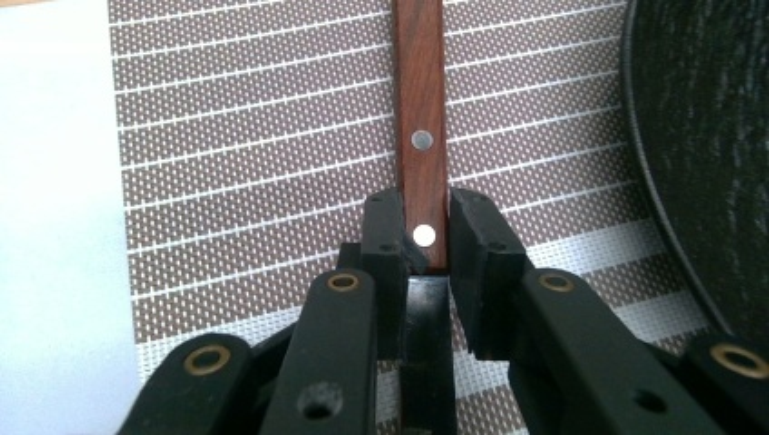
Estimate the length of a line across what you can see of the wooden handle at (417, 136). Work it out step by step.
True size ≈ 1.2 cm
Opposite edges: (396, 137), (445, 136)
Size in the image = √((445 − 396)² + (137 − 136)²) = 49 px
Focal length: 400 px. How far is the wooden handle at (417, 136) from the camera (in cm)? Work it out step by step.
Depth = focal length × true size / size in the image = 400 × 1.2 / 49 = 9.8 cm
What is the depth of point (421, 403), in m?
0.084
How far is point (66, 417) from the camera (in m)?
0.096
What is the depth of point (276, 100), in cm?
12.2
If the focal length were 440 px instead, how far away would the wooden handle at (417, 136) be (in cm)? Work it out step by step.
Depth = focal length × true size / size in the image = 440 × 1.2 / 49 = 10.8 cm
